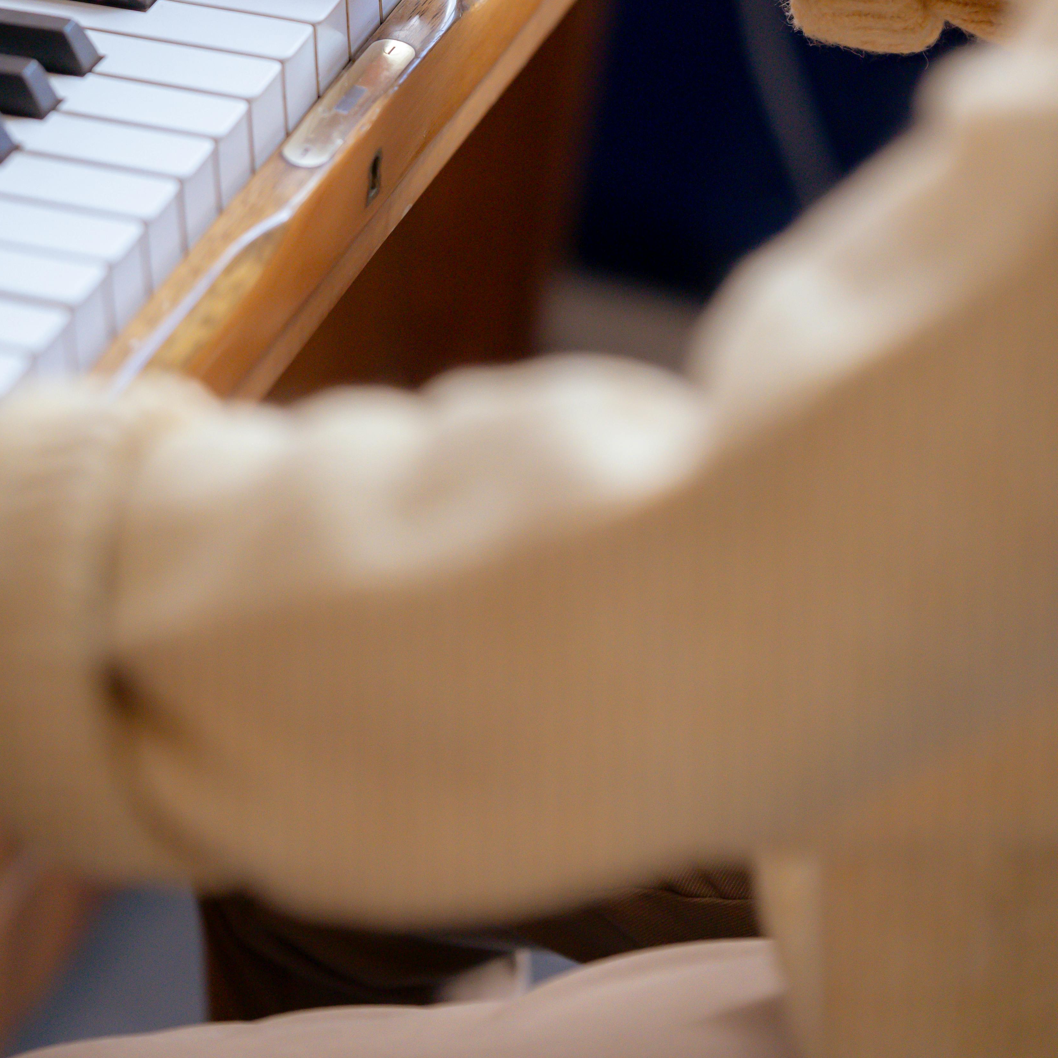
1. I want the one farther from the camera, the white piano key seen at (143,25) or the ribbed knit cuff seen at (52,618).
For the white piano key seen at (143,25) versus the ribbed knit cuff seen at (52,618), the deeper object is the white piano key.
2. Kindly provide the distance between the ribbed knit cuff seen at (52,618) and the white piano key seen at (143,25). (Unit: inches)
The ribbed knit cuff seen at (52,618) and the white piano key seen at (143,25) sit about 10.9 in from each other.
